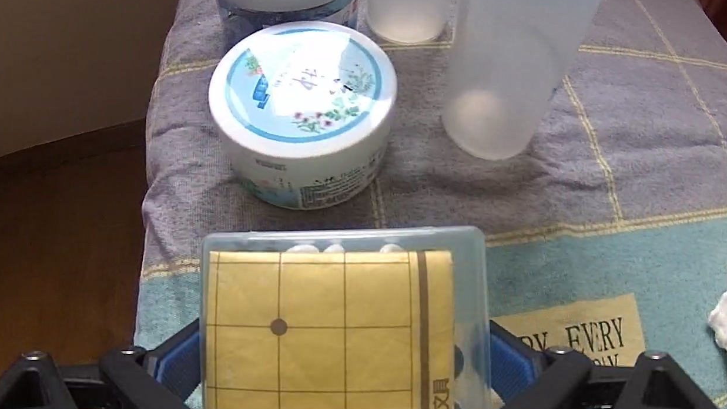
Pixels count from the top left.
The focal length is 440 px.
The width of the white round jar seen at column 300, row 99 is 9.2 centimetres.
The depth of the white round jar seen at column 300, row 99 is 21.7 centimetres.
